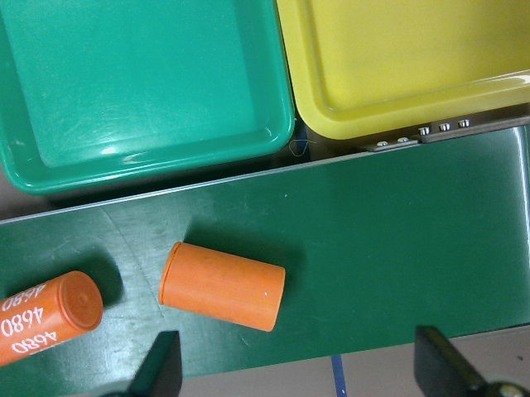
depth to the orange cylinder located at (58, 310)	25.7 cm.
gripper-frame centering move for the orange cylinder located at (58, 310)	15.2 cm to the left, 2.8 cm down.
